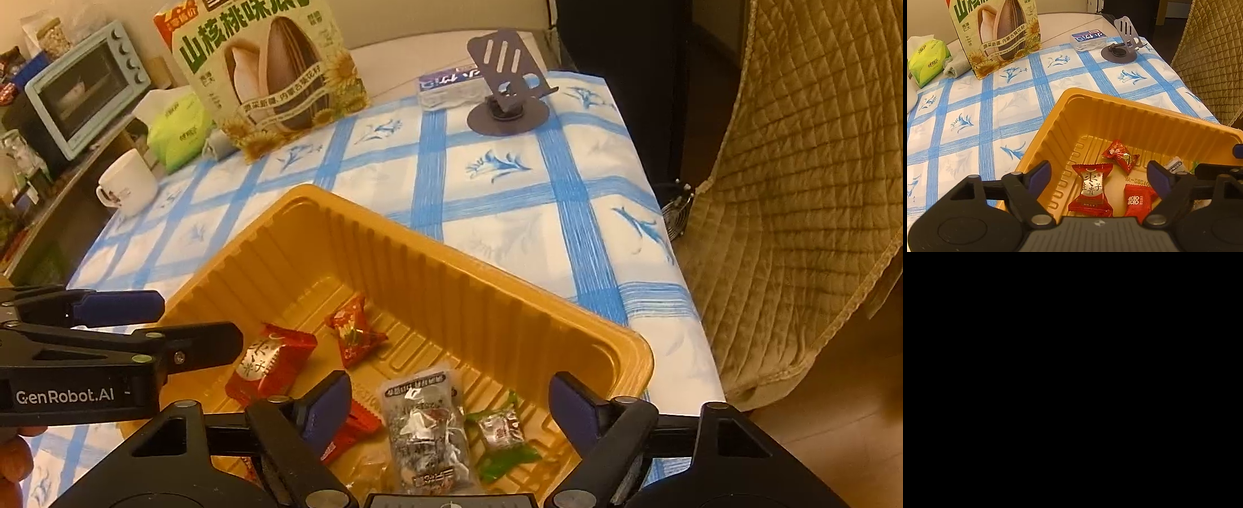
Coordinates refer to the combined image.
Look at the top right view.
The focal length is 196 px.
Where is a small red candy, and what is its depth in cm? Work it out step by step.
Pixel: (1121, 155)
Edge pixels: (1108, 147), (1133, 165)
Span in the image = √((1133 − 1108)² + (165 − 147)²) = 31 px
Actual span ≈ 4.3 cm
Distance = focal length × actual span / span in the image = 196 × 4.3 / 31 = 27.2 cm
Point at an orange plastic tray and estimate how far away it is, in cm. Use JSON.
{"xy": [1130, 113], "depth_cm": 25.8}
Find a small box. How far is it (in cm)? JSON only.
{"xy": [1089, 39], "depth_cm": 44.7}
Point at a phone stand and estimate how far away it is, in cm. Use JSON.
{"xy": [1118, 56], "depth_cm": 44.8}
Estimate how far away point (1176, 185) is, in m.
0.08
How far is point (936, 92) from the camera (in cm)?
36.3
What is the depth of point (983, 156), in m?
0.26
